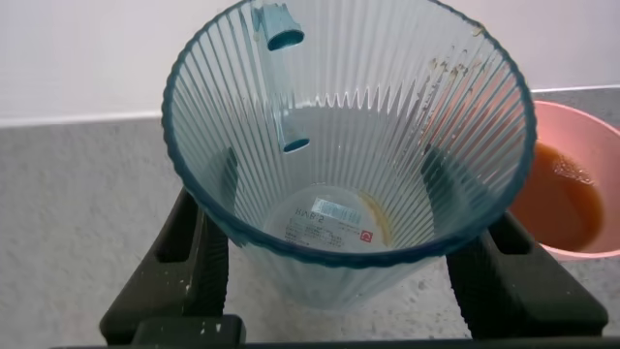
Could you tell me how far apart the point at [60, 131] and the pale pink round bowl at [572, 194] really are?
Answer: approx. 61.0 cm
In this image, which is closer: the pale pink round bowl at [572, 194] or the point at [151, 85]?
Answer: the pale pink round bowl at [572, 194]
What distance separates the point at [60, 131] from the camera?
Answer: approx. 43.2 cm
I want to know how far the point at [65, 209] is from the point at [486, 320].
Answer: approx. 43.0 cm
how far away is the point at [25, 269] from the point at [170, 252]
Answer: approx. 36.5 cm
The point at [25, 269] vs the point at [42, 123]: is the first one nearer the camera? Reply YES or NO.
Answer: YES
